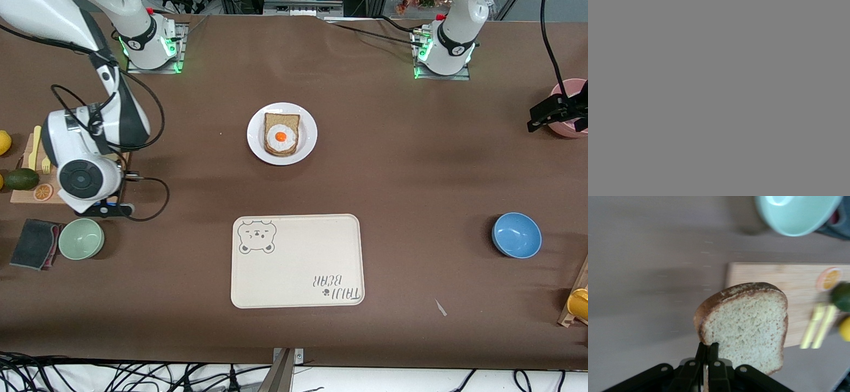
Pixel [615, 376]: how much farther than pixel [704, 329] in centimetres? 18.4
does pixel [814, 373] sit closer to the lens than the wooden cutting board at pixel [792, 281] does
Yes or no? No
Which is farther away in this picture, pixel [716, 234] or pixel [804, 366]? pixel [804, 366]
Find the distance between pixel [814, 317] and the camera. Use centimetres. 38.7
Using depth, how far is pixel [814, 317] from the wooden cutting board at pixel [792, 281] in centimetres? 13.5
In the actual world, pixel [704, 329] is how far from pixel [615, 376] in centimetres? 30.7
